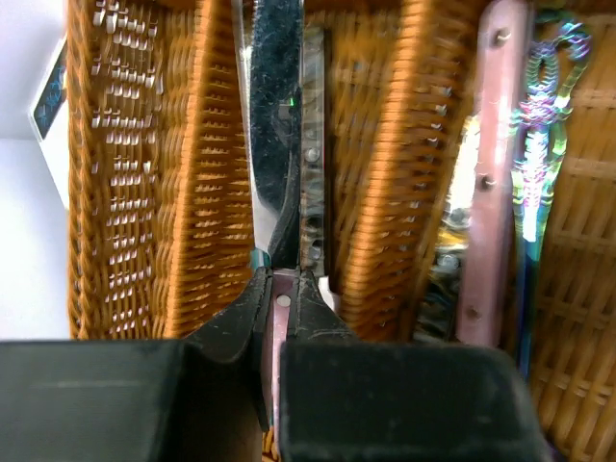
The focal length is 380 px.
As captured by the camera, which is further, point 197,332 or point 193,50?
point 193,50

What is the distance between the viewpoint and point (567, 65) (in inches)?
4.78

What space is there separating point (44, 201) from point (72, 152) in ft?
0.73

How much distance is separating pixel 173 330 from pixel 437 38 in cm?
16.3

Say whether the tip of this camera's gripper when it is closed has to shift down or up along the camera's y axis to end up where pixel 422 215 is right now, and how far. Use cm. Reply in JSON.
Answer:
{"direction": "up", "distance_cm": 2.4}

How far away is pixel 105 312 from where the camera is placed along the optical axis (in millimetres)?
252

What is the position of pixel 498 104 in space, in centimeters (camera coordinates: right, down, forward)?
(6.4, -4.2, 12.2)

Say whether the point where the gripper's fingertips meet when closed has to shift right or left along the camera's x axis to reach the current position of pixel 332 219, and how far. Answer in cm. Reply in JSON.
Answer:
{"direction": "right", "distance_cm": 2.1}

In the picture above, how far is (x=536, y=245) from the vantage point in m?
0.13

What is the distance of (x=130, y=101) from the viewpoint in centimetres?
22.3

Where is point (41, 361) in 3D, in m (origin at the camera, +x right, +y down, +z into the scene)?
(-0.023, 0.011, 0.033)

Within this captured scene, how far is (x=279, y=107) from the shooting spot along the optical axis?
12.6cm

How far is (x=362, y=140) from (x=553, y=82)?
0.239 feet

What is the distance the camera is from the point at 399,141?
11.1 cm

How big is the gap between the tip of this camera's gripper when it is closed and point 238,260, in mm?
59

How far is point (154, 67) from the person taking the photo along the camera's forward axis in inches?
8.98

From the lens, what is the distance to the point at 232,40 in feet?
0.50

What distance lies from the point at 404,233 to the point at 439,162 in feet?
0.10

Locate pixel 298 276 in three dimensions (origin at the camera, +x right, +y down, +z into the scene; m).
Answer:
(-0.001, 0.015, 0.132)

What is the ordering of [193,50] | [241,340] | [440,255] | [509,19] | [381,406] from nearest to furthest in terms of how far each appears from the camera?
[381,406] < [241,340] < [509,19] < [440,255] < [193,50]

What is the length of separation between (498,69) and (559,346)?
3.94 inches

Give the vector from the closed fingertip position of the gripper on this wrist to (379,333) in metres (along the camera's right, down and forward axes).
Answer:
(0.037, 0.023, 0.002)

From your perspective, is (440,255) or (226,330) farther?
(440,255)

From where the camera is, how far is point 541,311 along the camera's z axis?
138 millimetres

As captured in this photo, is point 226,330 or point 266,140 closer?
point 226,330

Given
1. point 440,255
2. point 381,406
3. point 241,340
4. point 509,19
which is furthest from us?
point 440,255

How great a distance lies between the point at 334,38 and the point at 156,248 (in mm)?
184
